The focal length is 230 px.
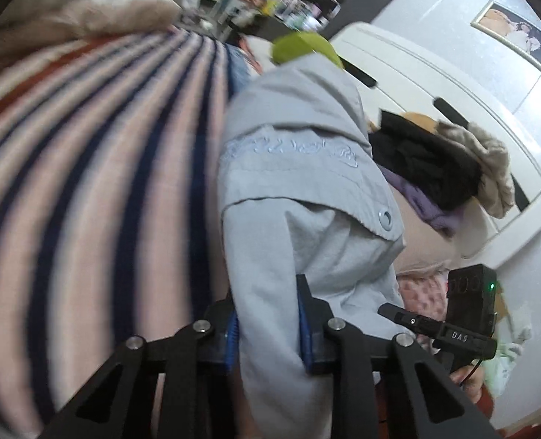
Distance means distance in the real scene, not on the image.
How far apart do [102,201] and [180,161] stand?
0.12 meters

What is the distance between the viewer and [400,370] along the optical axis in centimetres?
5.2

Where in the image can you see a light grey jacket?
(299,179)

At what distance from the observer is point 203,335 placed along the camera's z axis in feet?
0.23

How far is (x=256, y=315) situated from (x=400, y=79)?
1.13m

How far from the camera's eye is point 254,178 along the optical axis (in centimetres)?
11.9

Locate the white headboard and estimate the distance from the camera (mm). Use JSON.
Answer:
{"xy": [435, 84], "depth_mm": 628}

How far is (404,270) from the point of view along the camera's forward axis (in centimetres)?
33.0

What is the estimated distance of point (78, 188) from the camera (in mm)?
157

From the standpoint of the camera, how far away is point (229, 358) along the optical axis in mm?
67

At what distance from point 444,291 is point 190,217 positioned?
2.165 ft

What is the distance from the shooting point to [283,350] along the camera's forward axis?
79 mm

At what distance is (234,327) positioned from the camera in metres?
0.08

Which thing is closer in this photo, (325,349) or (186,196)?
(325,349)

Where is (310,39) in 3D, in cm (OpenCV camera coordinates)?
(16.3, -72.2, 68.7)

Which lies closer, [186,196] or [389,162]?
[186,196]

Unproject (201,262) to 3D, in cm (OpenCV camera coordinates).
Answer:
(-6.3, 3.9, 19.9)

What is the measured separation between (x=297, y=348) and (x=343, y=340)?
0.88 inches

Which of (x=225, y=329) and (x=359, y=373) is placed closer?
(x=359, y=373)
